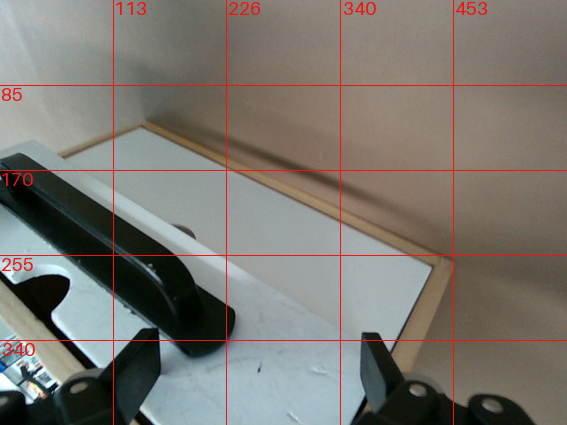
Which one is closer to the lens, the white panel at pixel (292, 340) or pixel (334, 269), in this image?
the white panel at pixel (292, 340)
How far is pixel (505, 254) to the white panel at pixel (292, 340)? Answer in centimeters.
14.8cm
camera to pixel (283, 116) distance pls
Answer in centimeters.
25.7cm
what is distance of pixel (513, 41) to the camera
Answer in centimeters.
15.7cm
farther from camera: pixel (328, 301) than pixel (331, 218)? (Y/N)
N
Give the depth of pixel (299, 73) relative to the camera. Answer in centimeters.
23.0cm
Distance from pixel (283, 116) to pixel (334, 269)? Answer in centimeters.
11.9cm
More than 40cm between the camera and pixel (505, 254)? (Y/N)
N
